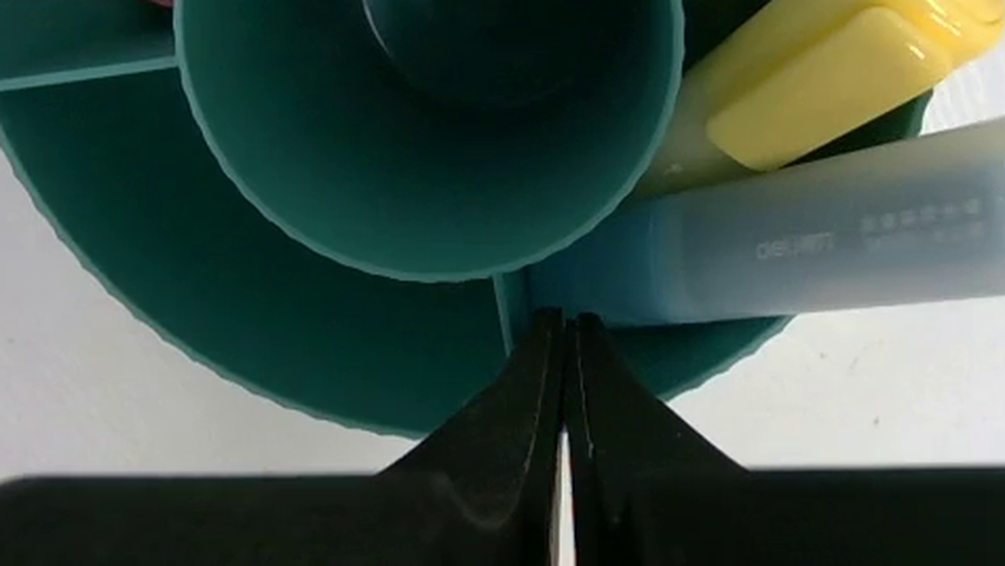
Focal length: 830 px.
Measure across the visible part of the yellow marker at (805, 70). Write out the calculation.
True size: about 2.2 cm
Opposite edges: (763, 9), (847, 131)
Size in pixels = sqrt((847 - 763)^2 + (131 - 9)^2) = 148 px
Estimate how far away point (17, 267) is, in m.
0.235
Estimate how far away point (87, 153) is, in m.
0.142
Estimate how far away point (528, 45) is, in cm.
18.5
